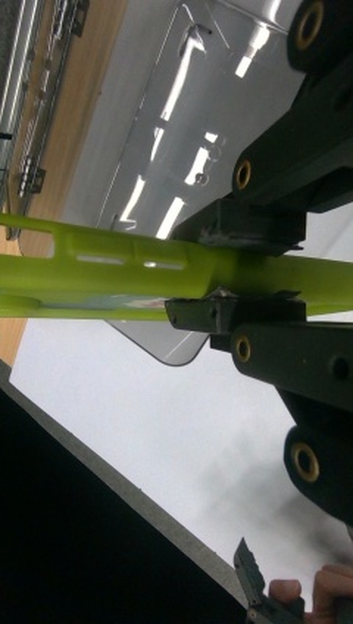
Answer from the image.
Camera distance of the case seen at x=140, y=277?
0.075 m

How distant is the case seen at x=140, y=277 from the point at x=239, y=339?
0.027 m

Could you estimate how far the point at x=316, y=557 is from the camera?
0.361 m

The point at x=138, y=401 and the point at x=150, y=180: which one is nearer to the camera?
The point at x=150, y=180

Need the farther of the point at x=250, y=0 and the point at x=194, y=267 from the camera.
The point at x=250, y=0

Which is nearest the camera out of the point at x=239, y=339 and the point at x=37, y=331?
The point at x=239, y=339

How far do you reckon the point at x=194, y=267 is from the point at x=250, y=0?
0.264 m

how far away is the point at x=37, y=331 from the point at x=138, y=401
0.163 m

